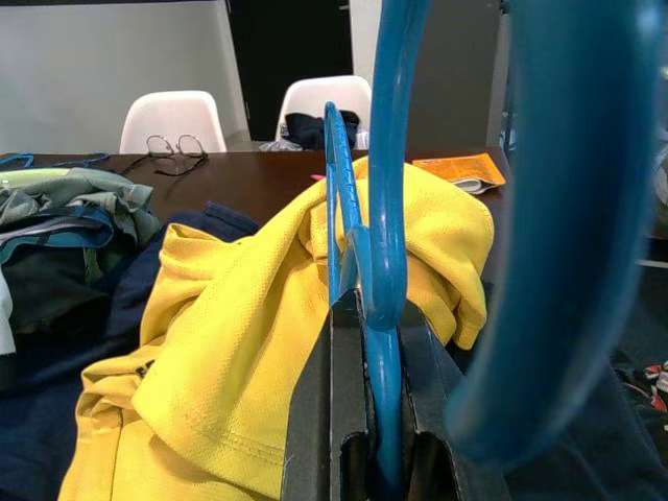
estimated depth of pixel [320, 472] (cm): 6.0
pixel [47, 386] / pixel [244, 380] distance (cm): 19.4
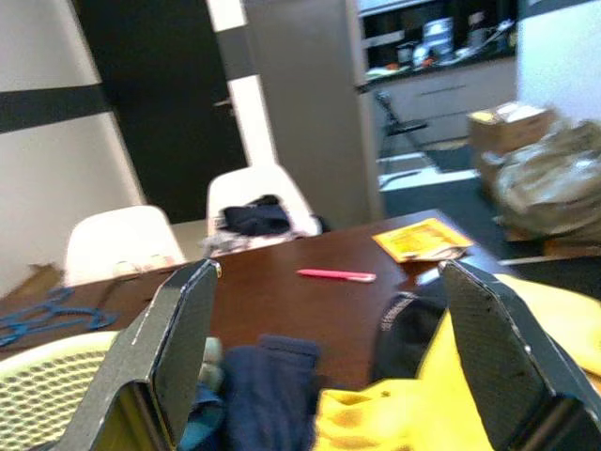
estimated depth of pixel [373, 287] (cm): 56.7
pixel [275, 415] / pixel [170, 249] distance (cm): 71.5
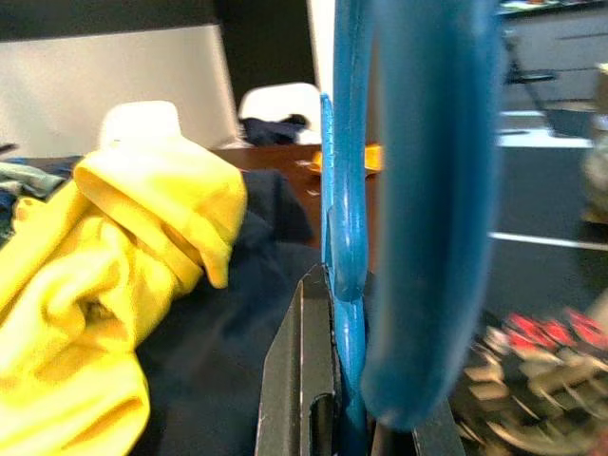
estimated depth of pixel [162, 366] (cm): 22.4
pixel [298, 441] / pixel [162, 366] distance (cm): 18.9
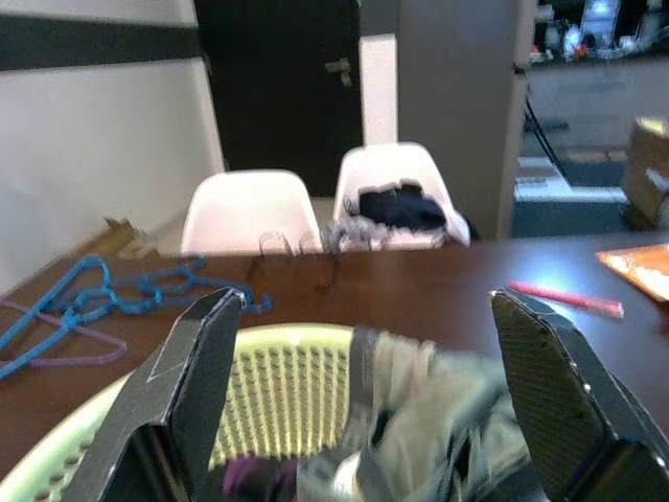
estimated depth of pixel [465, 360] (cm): 28.6
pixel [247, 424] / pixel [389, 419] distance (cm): 14.1
